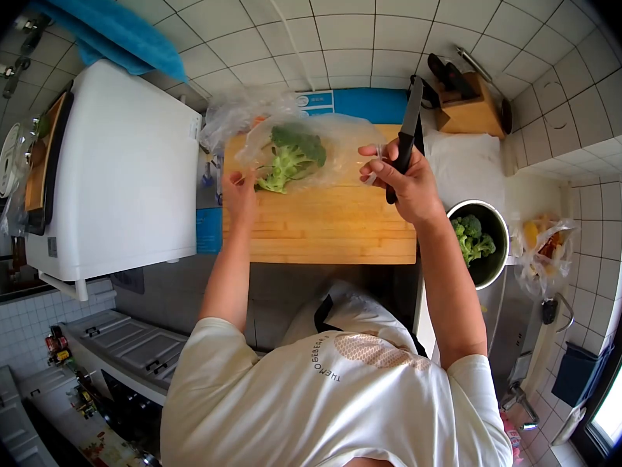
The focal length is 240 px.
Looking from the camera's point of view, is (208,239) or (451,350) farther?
(208,239)

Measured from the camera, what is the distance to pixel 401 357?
26.8 centimetres

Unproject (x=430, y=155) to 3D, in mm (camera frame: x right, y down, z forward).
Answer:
(293, -193, 514)

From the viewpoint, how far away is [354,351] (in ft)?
0.879

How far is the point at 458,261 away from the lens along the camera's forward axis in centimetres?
26.8

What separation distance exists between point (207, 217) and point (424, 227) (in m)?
0.516

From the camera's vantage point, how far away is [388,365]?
25.0cm

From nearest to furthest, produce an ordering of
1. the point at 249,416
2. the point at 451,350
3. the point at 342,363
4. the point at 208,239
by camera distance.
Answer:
the point at 249,416
the point at 342,363
the point at 451,350
the point at 208,239

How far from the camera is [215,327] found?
0.323 m

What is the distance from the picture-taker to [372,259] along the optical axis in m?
0.490

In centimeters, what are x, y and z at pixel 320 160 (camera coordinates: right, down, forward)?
(1.8, -14.5, 46.1)

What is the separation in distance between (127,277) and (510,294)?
100.17 inches

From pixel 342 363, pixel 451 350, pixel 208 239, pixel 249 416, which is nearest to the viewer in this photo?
pixel 249 416

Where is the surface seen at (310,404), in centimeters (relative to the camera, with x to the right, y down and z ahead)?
(-0.1, 17.0, 19.4)

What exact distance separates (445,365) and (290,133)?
1.526 ft

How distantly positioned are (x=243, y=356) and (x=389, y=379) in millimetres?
191

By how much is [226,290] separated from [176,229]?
7.60 inches

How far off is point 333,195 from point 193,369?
42.0 centimetres

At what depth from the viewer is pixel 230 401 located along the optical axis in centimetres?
19.5

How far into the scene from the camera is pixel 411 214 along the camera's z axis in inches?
11.09

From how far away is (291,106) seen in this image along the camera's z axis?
0.467 m

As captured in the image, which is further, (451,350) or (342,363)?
(451,350)

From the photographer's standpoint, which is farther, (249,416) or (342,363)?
(342,363)
